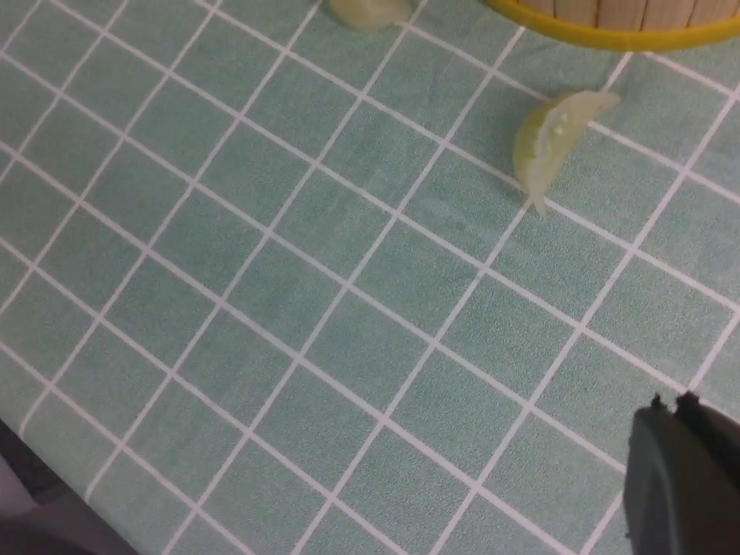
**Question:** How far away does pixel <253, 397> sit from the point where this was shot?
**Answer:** 0.320 meters.

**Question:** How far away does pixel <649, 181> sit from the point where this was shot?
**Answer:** 0.297 meters.

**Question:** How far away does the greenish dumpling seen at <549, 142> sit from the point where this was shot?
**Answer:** 0.286 meters.

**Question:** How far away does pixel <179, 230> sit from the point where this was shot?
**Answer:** 0.349 meters.

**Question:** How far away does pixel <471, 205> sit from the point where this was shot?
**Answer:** 0.314 meters.

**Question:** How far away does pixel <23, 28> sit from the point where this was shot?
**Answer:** 0.403 meters.

